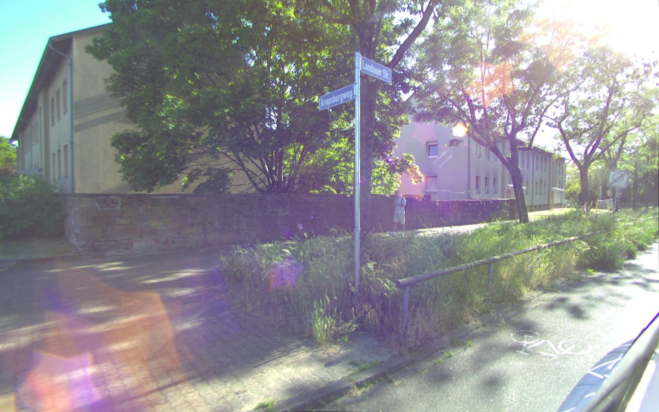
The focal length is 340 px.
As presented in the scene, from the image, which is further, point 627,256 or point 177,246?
point 627,256

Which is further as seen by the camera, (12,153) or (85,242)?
(12,153)

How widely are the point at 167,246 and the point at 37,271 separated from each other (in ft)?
8.51

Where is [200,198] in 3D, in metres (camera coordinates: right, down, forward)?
(-3.28, -0.08, 8.98)

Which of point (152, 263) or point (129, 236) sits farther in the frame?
point (129, 236)

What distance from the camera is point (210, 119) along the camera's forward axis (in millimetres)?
8624

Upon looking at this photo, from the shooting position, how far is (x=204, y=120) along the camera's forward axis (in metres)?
8.82

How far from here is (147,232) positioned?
26.9 ft

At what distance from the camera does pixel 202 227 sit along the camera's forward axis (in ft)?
29.7

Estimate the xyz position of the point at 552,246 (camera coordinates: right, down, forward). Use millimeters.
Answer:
(5298, 995, 7947)

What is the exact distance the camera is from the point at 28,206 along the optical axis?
8.55 m

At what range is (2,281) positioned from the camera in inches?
226

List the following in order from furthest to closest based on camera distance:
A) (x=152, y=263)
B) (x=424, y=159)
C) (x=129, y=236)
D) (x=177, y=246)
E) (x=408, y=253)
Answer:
(x=424, y=159) → (x=177, y=246) → (x=129, y=236) → (x=152, y=263) → (x=408, y=253)

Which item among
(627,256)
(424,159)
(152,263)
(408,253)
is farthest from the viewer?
(424,159)

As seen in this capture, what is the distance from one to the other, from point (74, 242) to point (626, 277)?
1200cm

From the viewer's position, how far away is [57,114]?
55.5 ft

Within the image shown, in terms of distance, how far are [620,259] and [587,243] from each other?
2.30ft

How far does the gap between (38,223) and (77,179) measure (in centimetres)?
570

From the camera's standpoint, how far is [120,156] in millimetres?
12682

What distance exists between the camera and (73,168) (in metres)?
13.9

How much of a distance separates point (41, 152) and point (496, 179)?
111 feet

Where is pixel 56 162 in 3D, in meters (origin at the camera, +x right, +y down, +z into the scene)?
(-13.63, -1.93, 17.27)

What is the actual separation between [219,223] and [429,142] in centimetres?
2271
